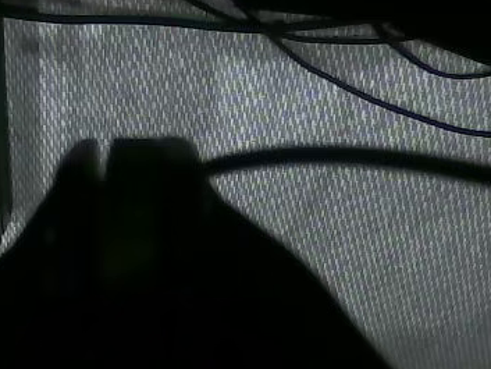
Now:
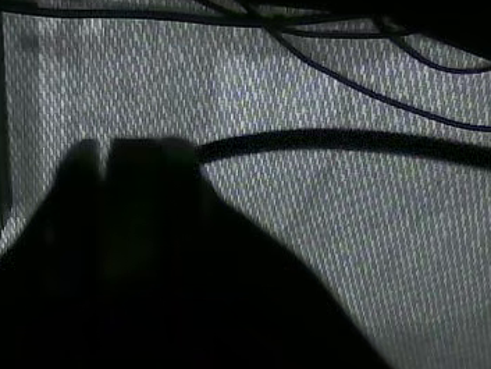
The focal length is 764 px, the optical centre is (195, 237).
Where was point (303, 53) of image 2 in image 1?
[303, 58]
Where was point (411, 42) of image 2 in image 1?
[410, 48]
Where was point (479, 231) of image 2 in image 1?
[478, 236]
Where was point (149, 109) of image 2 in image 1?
[149, 114]
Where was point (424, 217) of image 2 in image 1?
[424, 223]
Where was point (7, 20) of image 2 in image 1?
[8, 25]
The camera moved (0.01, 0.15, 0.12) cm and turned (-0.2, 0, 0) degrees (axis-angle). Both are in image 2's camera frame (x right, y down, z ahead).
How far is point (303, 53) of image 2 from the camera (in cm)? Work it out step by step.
Same point in image 1: (303, 58)
Lens distortion: small
Corrected for the turn = (303, 58) rotated by (0.2, 0, 0) degrees = (303, 55)
Disparity in y = 55 - 53 = 2 px, too small to triangulate
Depth by eye ~ 64.5 cm
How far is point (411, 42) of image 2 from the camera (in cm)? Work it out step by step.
Same point in image 1: (410, 48)
Lens distortion: small
Corrected for the turn = (410, 48) rotated by (0.2, 0, 0) degrees = (410, 45)
Disparity in y = 45 - 42 = 3 px, too small to triangulate
Depth by eye ~ 63.4 cm
